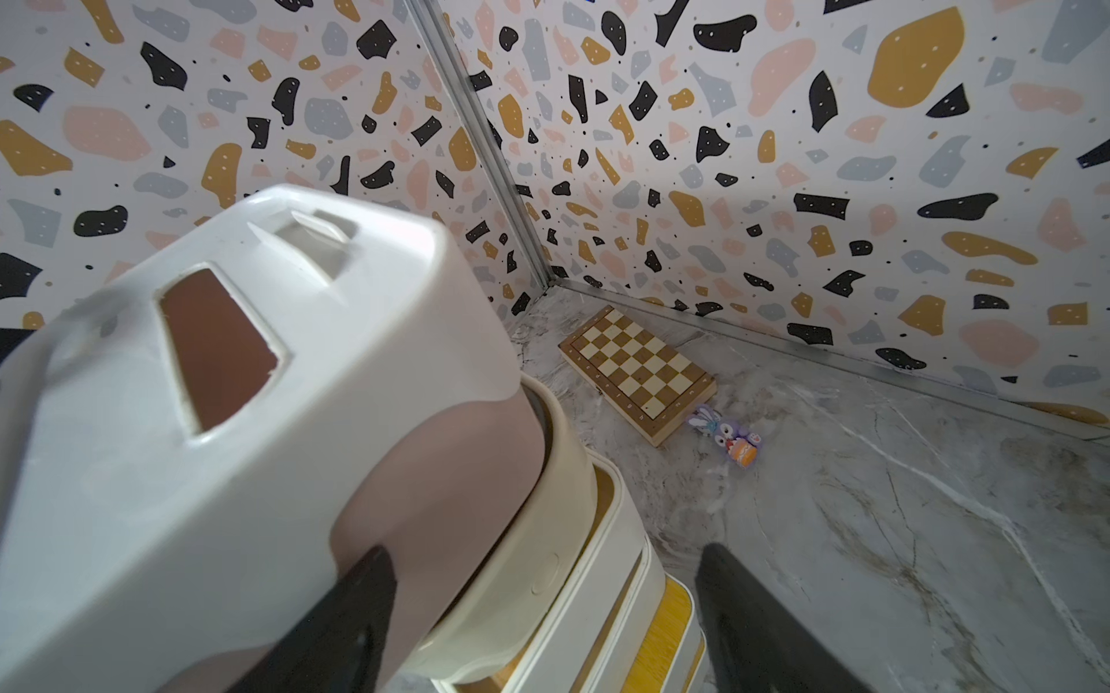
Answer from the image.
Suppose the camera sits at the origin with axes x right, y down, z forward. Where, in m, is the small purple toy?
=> [0.232, 0.106, 0.478]
